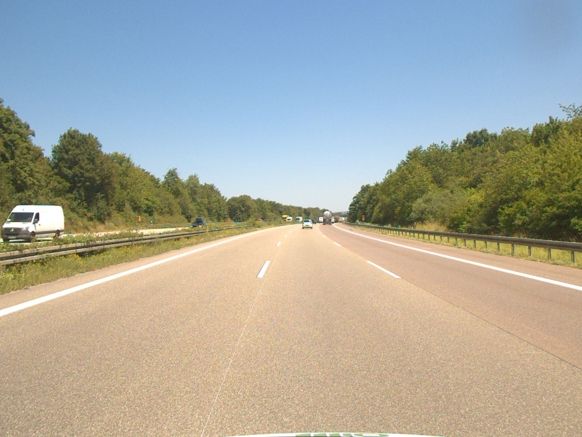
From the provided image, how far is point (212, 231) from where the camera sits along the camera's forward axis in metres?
50.4

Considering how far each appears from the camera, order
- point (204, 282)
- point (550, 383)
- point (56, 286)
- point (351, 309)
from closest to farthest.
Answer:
1. point (550, 383)
2. point (351, 309)
3. point (56, 286)
4. point (204, 282)

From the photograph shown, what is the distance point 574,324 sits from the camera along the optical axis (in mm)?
8656

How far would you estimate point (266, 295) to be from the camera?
1208 centimetres

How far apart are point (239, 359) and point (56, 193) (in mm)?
80577

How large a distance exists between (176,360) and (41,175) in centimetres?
6869

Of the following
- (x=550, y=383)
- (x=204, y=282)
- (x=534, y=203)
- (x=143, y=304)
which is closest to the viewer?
(x=550, y=383)

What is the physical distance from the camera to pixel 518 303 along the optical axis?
35.4ft

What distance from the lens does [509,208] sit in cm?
3918

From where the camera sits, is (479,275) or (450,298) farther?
(479,275)

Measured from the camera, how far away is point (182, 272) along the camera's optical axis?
57.3 feet

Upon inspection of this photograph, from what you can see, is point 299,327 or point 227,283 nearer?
point 299,327

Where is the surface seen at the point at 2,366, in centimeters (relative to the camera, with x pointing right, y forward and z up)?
(-306, 635, -150)

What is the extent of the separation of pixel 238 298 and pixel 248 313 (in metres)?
1.88

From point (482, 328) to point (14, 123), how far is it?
242 feet

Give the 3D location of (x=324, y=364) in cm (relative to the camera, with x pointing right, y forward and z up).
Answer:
(36, 628, -149)

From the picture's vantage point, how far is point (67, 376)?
593cm

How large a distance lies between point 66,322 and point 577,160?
3236cm

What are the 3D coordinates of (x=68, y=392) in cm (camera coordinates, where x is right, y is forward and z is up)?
(-196, 526, -146)

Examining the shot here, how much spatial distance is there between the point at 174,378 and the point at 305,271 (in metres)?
12.3

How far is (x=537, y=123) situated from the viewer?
6830cm

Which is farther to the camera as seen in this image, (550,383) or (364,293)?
(364,293)

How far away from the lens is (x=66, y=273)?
1683cm
